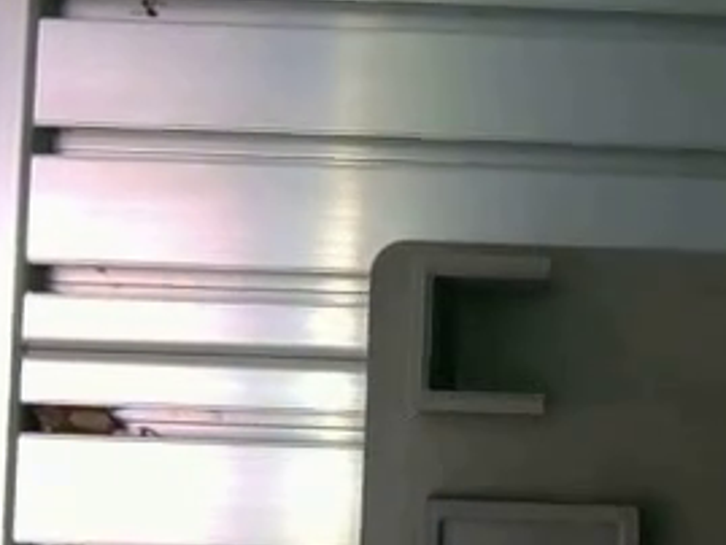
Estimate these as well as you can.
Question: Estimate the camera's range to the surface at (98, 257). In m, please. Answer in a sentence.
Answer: The camera is 0.318 metres from the surface at (98, 257).

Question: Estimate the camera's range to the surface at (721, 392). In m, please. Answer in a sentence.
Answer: The camera is 0.285 metres from the surface at (721, 392).

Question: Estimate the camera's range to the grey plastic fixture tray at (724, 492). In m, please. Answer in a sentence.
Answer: The camera is 0.282 metres from the grey plastic fixture tray at (724, 492).

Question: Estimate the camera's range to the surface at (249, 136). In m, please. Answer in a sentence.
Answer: The camera is 0.317 metres from the surface at (249, 136).

